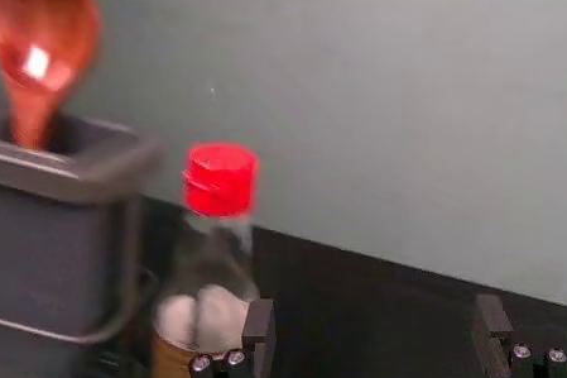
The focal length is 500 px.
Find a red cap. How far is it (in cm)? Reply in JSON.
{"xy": [221, 173], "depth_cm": 19.6}
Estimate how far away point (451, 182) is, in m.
0.746
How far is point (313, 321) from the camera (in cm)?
37.9
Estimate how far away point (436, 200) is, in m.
0.758
